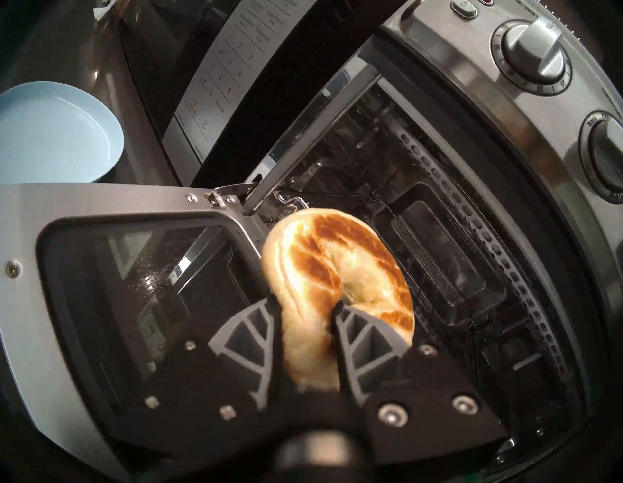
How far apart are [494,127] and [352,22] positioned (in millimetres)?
136

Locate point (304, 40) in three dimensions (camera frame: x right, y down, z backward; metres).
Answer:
(-0.003, -0.151, -0.164)

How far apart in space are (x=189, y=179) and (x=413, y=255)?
1.290 ft

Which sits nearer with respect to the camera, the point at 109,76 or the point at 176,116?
the point at 176,116

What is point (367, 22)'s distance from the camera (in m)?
0.17

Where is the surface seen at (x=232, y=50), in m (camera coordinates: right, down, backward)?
(-0.068, -0.167, -0.191)

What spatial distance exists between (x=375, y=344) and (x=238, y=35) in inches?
10.08

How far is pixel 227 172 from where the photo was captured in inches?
9.62

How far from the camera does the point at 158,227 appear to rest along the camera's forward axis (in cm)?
15.0

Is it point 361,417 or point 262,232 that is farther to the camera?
point 262,232

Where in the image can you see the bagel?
[337, 270]

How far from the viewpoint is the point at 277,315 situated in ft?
0.30

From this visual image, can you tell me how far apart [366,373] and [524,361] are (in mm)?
317

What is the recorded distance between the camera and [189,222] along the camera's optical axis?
17.2cm

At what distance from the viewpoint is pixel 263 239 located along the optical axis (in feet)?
0.69

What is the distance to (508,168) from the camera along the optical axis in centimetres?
11.8

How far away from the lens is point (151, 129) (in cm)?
28.5

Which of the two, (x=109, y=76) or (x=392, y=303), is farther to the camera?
(x=109, y=76)
